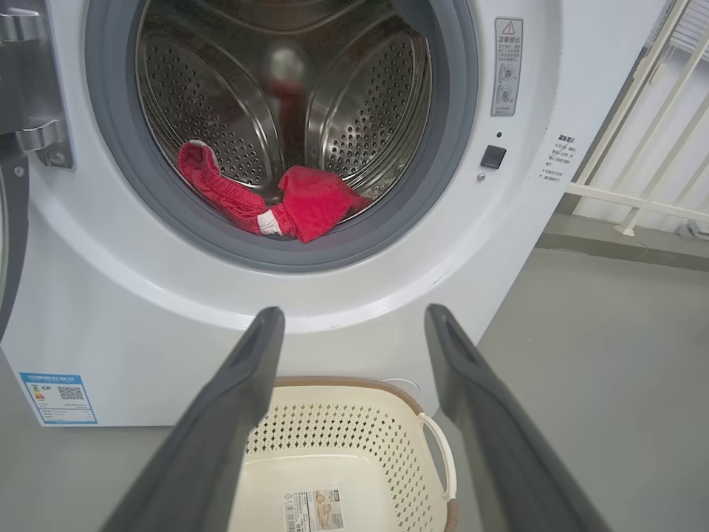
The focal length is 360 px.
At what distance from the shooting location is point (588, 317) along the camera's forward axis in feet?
3.55

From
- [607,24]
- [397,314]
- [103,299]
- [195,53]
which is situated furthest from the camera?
[195,53]

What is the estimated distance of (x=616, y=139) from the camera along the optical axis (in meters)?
1.42

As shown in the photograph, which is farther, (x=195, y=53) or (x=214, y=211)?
(x=195, y=53)

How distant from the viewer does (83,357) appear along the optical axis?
0.40m

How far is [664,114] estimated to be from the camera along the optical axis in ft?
4.38

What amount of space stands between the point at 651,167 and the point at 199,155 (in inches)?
69.95

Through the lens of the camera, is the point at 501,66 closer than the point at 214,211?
Yes

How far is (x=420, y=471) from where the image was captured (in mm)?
456

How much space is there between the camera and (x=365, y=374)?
51.1 cm

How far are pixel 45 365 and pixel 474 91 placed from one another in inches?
21.67

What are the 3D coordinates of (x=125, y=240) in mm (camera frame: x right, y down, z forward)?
(-228, -25, 355)

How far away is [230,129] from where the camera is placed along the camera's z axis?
0.65 m

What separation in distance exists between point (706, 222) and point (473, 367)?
2.21m

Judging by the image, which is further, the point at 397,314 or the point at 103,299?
the point at 397,314

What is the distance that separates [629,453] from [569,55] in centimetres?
75.4

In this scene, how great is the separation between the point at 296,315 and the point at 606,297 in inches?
47.43

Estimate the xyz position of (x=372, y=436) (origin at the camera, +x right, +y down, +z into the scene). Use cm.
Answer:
(2.8, 26.3, 54.0)

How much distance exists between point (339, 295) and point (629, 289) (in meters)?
1.34

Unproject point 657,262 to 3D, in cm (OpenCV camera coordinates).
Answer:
(130.4, -1.5, 151.4)

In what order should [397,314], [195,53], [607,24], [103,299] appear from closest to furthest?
[607,24] < [103,299] < [397,314] < [195,53]

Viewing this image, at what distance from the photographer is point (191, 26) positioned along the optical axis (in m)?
0.56

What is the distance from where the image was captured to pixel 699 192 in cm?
152.1
